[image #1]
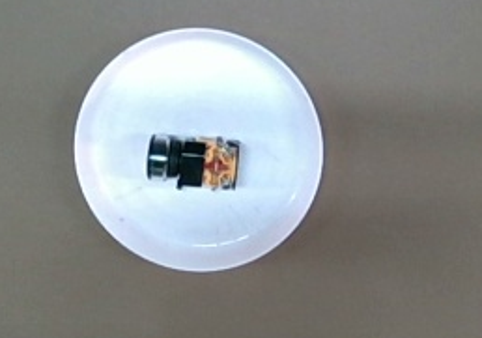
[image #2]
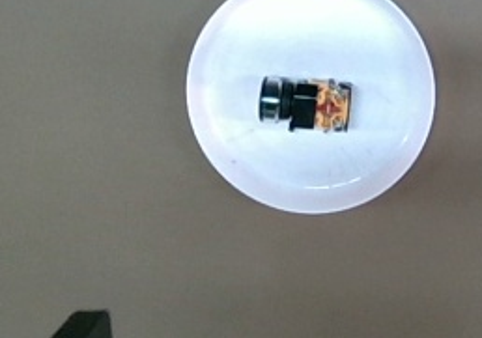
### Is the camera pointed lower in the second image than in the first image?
yes

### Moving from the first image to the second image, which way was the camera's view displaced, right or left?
left

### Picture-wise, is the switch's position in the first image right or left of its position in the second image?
left

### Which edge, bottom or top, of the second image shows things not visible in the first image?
bottom

